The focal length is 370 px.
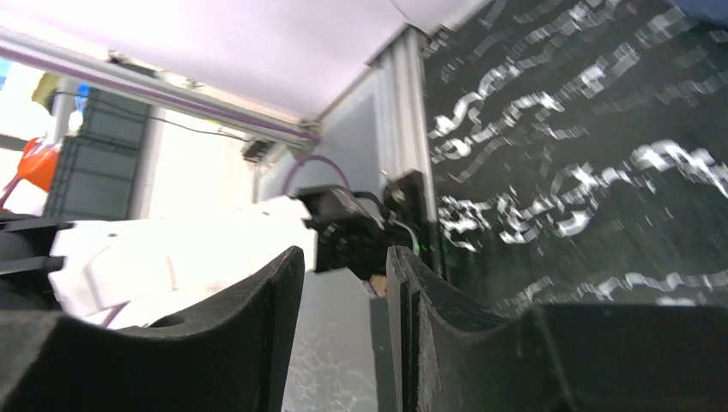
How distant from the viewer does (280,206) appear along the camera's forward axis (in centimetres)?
34.0

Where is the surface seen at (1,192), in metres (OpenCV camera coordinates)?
(-1.741, -0.082, 1.767)

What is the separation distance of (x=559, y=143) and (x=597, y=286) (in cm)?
12.4

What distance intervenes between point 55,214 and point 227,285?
200.4 cm

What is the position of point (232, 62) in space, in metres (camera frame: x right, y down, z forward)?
(-0.203, -0.227, 0.569)

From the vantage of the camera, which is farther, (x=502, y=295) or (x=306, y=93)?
(x=306, y=93)

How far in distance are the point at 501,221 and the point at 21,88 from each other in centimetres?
271.9

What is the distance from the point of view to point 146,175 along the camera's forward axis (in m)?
2.049

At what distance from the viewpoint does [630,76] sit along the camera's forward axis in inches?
11.24

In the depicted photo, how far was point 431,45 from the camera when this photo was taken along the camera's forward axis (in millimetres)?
485

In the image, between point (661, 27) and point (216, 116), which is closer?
point (661, 27)

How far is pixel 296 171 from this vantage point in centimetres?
75.5

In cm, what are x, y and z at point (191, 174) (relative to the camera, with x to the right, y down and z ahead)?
(-102.2, -20.8, 219.5)

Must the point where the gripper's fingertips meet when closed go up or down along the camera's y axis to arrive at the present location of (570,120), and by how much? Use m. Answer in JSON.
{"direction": "up", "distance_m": 0.094}

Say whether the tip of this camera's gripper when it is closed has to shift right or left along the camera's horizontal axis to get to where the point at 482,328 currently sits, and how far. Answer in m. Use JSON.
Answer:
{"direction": "right", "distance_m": 0.029}

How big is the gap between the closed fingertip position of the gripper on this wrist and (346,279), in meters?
0.408

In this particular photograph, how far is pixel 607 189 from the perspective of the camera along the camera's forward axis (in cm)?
28.5

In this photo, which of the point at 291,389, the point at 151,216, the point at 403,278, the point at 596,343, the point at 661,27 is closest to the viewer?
the point at 596,343

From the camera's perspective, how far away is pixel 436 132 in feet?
1.473

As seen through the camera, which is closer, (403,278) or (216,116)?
(403,278)

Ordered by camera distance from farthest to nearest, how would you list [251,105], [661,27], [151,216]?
1. [151,216]
2. [251,105]
3. [661,27]

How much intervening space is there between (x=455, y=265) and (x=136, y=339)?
1.218ft

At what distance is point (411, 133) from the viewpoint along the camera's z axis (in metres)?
0.487

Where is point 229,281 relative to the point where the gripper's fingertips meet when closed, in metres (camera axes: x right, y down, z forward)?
(-0.105, 0.044, 0.164)

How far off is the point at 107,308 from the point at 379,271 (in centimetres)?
23.4

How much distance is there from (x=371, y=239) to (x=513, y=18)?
275 mm

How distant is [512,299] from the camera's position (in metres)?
0.332
